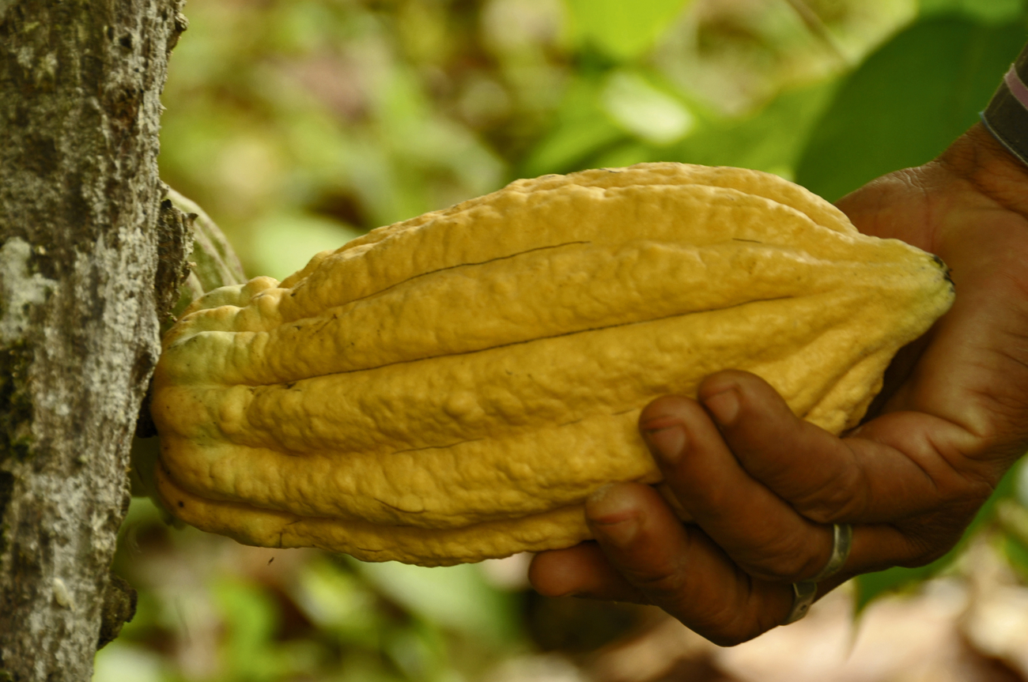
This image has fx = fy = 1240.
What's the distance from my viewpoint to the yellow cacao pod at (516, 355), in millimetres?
around 271 mm

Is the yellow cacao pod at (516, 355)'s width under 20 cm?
yes

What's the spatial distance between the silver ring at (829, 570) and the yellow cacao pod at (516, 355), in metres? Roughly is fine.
around 0.10 m

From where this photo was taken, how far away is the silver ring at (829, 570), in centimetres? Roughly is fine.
around 30 cm

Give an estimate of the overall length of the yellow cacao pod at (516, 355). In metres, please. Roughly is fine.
around 0.18 m

